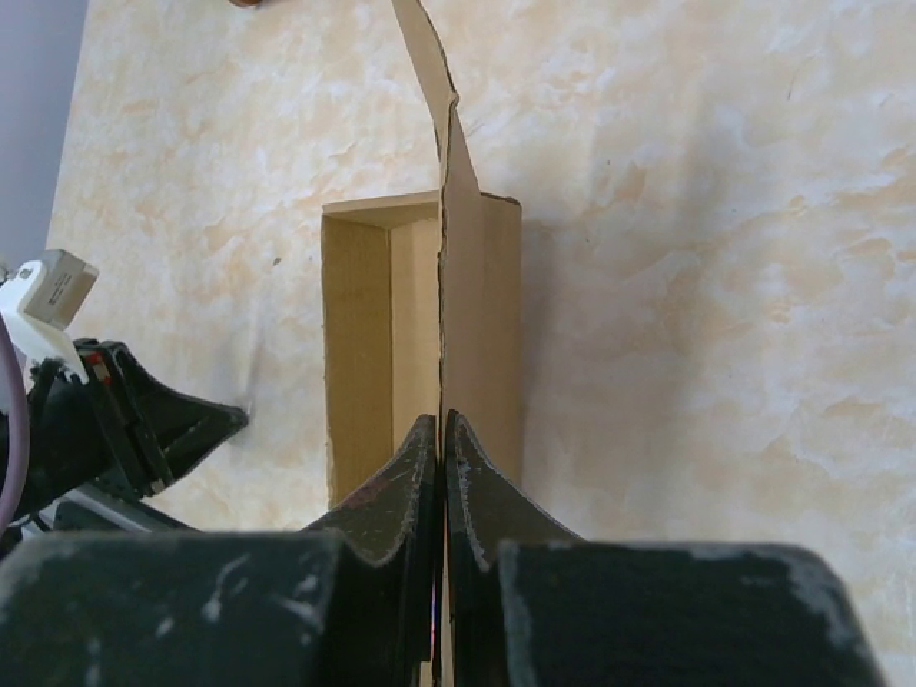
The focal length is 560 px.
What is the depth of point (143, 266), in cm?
53.5
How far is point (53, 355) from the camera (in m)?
0.317
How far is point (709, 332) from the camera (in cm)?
26.8
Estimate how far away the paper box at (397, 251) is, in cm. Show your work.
True span ≈ 10.6 cm
Endpoints: (322, 252), (520, 250)
Span in pixels = √((520 - 322)² + (252 - 250)²) = 198 px
Depth = focal length × true span / span in pixels = 560 × 10.6 / 198 = 30.0 cm
